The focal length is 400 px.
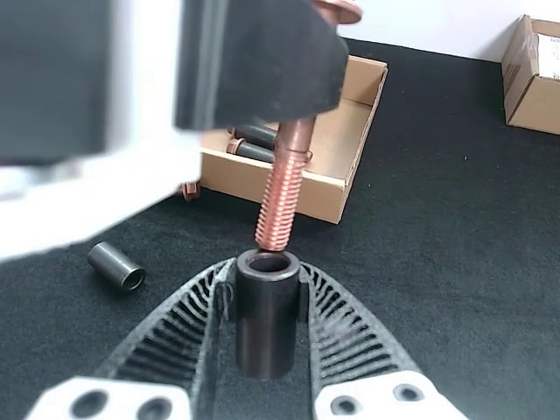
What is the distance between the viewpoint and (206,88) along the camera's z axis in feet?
0.20

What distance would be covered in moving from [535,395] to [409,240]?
0.372ft

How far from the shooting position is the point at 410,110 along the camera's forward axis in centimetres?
38.1

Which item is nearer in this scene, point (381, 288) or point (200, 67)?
point (200, 67)

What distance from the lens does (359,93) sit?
0.36 meters

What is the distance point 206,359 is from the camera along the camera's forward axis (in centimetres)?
9.0

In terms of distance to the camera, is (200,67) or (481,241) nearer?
(200,67)

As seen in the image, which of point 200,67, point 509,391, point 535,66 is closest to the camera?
point 200,67

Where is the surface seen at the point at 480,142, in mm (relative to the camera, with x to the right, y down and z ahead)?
(181, -54, 351)

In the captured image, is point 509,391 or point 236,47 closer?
point 236,47

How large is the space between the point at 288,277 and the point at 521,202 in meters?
0.27

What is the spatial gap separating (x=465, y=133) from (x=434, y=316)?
7.40 inches

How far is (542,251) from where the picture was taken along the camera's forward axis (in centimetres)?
27.6

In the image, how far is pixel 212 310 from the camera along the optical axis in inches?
4.10

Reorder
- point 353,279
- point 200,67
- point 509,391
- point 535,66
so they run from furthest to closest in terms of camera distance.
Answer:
point 535,66 → point 353,279 → point 509,391 → point 200,67

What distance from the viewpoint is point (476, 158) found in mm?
338

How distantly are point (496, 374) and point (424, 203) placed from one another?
12.7 cm

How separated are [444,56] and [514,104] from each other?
0.11 metres

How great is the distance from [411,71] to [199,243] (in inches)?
11.66

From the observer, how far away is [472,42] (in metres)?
0.42

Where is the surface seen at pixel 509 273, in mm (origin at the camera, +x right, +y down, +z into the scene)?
(156, 46, 265)

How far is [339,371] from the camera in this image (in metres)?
0.09

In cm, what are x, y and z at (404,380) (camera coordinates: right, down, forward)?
(2.6, 3.5, 8.0)
